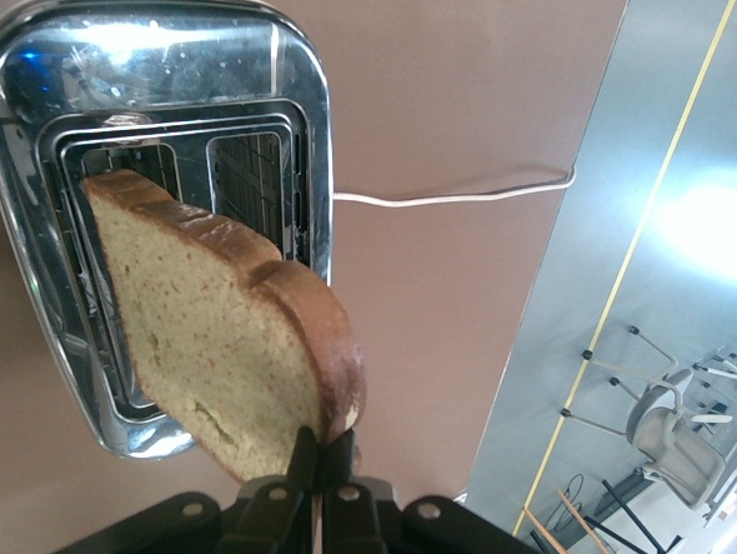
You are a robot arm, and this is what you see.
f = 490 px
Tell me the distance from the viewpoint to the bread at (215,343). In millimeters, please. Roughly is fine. 174
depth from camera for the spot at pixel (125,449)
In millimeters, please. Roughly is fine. 274
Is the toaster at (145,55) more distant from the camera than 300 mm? No
